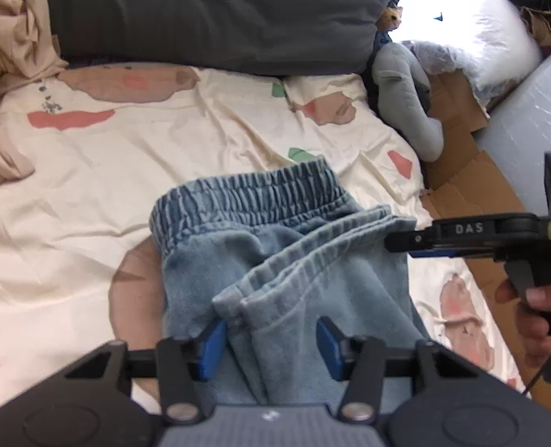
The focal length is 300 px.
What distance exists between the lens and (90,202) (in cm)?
20.2

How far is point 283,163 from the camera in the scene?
0.347 meters

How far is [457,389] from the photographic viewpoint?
2.27 inches

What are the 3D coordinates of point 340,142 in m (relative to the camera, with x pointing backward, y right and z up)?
(-0.479, 0.107, 0.136)

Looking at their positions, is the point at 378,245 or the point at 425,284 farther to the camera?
the point at 425,284

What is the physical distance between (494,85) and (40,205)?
90.9 cm

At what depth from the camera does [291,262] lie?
186mm

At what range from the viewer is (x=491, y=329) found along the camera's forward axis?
500mm

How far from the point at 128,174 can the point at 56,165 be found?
0.068 m

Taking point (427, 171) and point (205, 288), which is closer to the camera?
point (205, 288)

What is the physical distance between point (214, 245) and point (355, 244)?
0.107m

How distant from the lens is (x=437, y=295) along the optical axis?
0.423 metres

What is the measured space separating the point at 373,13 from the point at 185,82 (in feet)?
1.440

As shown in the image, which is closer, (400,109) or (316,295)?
(316,295)

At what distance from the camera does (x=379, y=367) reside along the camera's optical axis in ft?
0.252

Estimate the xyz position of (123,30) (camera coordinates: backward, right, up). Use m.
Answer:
(-0.299, -0.197, 0.264)

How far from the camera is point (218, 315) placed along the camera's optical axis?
152 mm

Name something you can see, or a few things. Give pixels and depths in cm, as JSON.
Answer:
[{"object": "dark grey duvet", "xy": [213, 14], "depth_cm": 35.7}, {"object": "cream patterned bedsheet", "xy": [112, 171], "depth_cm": 23.4}, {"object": "grey stuffed toy", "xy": [407, 99], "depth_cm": 53.5}]
